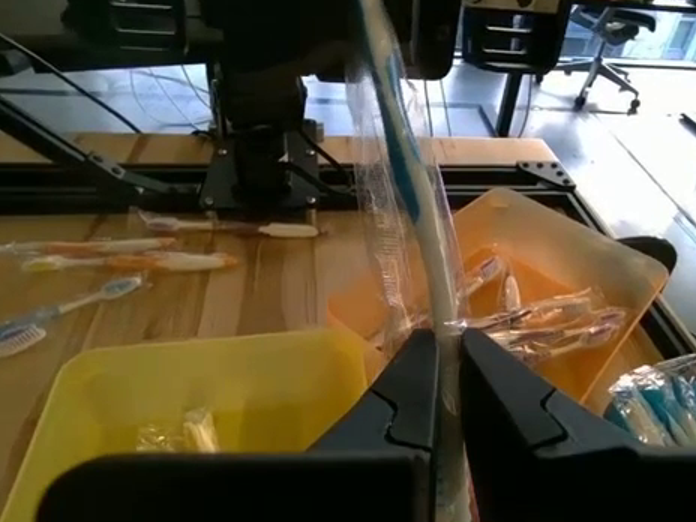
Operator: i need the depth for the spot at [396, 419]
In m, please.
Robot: Maybe 0.064 meters.
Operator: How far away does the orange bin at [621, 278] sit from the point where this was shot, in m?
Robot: Somewhere near 0.419 meters.
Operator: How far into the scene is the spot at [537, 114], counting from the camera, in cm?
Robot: Its depth is about 287.4 centimeters.
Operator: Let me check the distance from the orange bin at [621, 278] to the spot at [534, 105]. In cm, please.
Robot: Close to 289.7 centimeters.
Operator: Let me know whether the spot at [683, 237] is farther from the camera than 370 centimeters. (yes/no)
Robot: no
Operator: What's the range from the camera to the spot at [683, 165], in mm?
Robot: Its depth is about 2457 millimeters.
